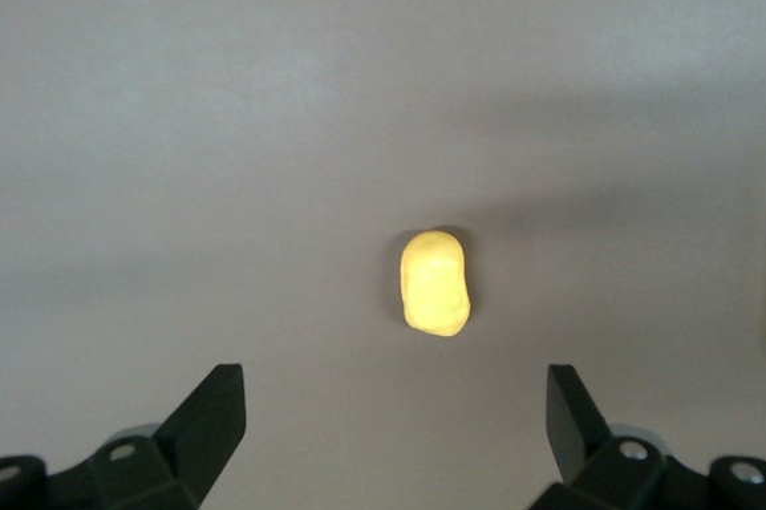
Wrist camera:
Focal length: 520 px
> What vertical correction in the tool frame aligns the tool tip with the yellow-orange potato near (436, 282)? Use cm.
down: 2.3
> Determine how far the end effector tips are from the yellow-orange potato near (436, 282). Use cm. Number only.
25.2
